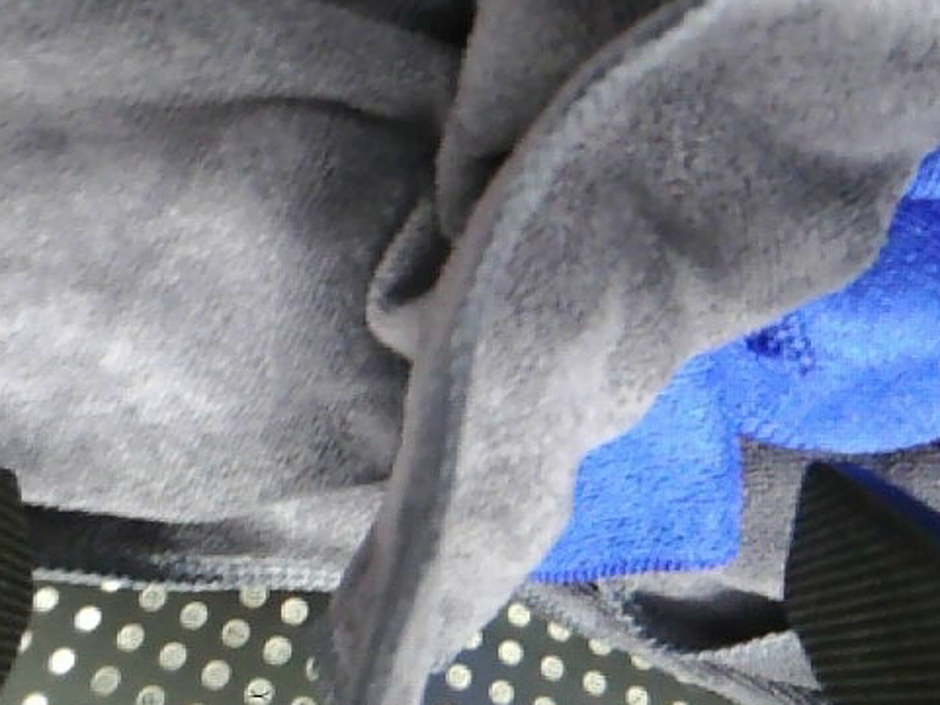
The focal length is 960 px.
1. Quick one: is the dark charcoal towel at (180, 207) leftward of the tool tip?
Yes
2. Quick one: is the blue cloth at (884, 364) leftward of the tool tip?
No
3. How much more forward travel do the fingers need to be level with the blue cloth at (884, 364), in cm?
Still 4 cm.
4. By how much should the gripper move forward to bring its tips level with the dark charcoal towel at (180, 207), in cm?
4 cm or so.
